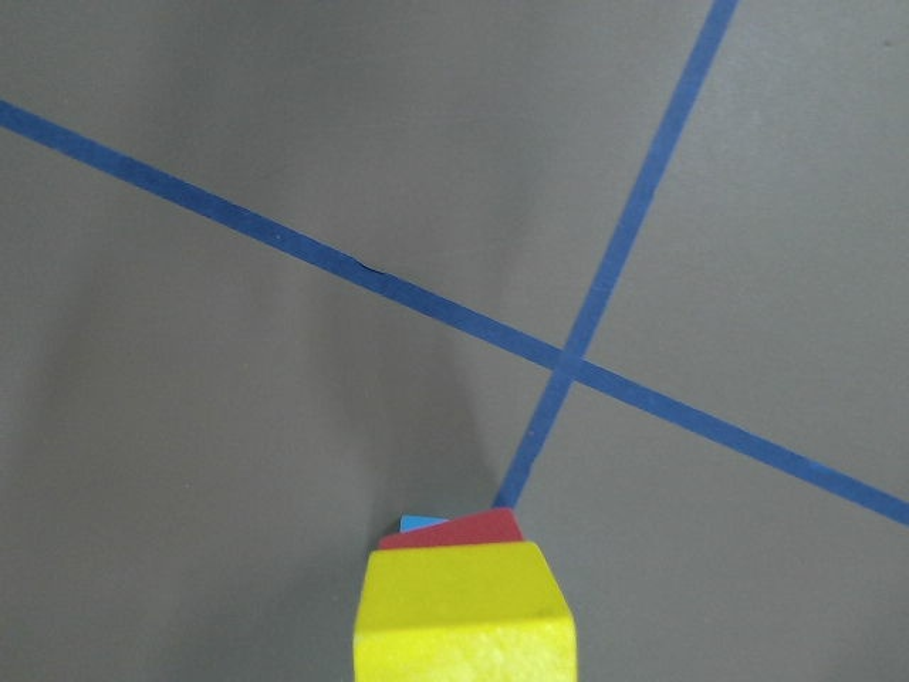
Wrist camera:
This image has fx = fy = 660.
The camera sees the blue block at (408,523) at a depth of 11 in.
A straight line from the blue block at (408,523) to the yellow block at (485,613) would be 6 in long.
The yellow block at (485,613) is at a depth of 6 in.
